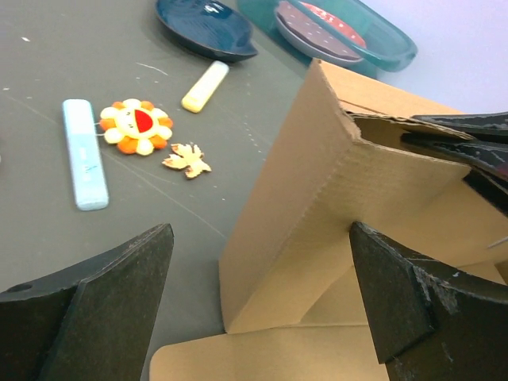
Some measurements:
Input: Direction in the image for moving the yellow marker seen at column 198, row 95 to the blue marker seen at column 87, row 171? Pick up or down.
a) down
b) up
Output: a) down
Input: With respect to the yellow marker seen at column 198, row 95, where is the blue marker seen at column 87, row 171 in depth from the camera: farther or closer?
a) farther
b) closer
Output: b) closer
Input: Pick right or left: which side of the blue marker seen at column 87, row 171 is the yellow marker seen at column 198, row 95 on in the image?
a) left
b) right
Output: b) right
